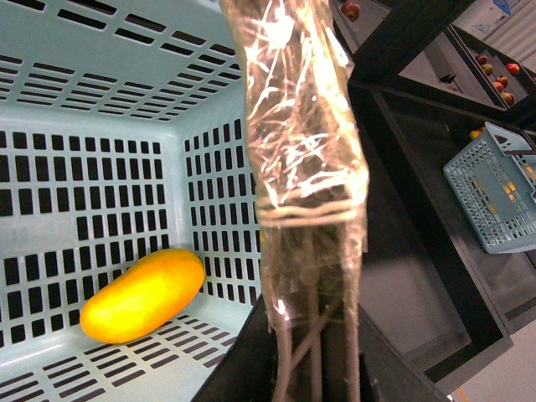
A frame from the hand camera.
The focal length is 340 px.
- Please work out how wide the mango at (x=162, y=282) is.
(A) 0.021 m
(B) 0.053 m
(C) 0.033 m
- B
- Depth to the basket at (x=492, y=182), please.
(A) 1.215 m
(B) 0.656 m
- A
